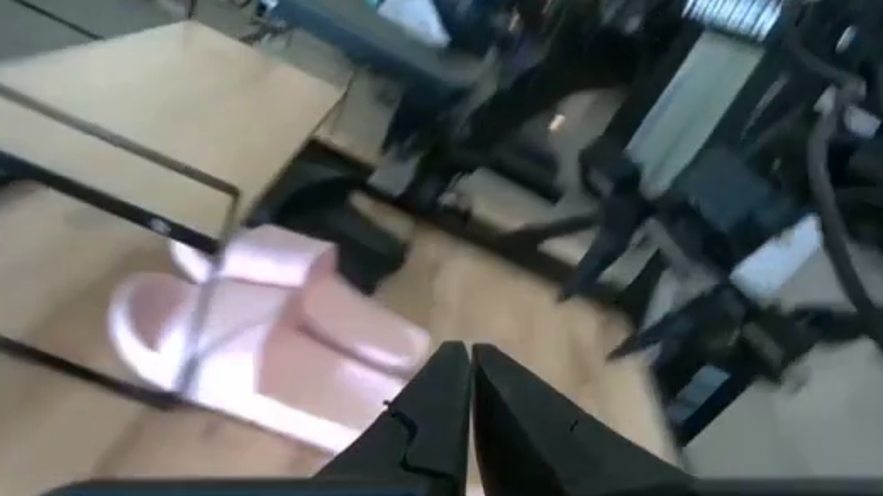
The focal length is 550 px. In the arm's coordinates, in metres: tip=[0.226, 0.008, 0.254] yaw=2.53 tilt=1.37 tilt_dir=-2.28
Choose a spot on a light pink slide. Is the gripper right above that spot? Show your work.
Light pink slide: at (273, 256)
Spot straight below the gripper: below the image
Gap right in the image ≈ -0.056 m
Gap up in the image ≈ 0.314 m
Image right, in the arm's axes = (cos(yaw), sin(yaw)) = (cos(2.53), sin(2.53)) = (-0.819, 0.574)
Image up, in the arm's axes = (-sin(yaw), cos(yaw)) = (-0.574, -0.819)
Move = gap right * image right + gap up * image up = -0.056 * (-0.819, 0.574) + 0.314 * (-0.574, -0.819) = (-0.134, -0.289) m
New position = tip + move = (0.226, 0.008) + (-0.134, -0.289) = (0.092, -0.281) m
Distance to move = sqrt((-0.134)^2 + (-0.289)^2) = 0.319 m
Lined up (within 0.02 m)? 0.319 >= 0.02, so no
